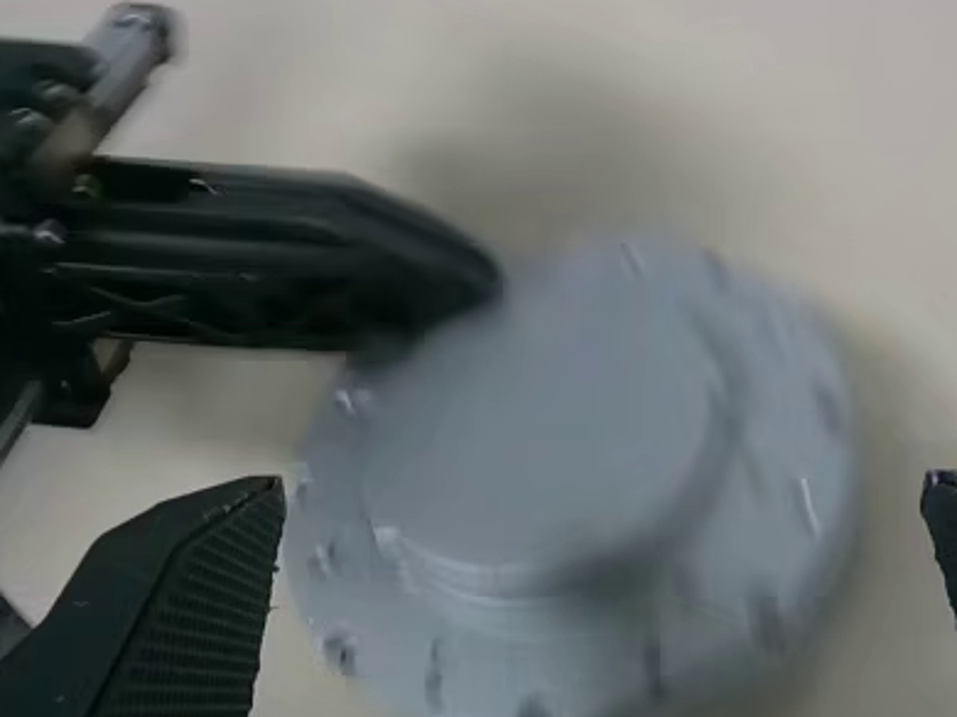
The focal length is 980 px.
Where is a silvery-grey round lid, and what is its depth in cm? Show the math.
Position in the image: (570, 524)
Endpoints: (327, 657), (837, 363)
Apparent size = √((837 - 327)² + (657 - 363)²) = 589 px
Physical size ≈ 9.1 cm
Distance = focal length · physical size / apparent size = 980 · 9.1 / 589 = 15.1 cm
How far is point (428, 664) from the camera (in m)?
0.141
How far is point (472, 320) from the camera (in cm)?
16.6
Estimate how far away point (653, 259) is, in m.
0.174
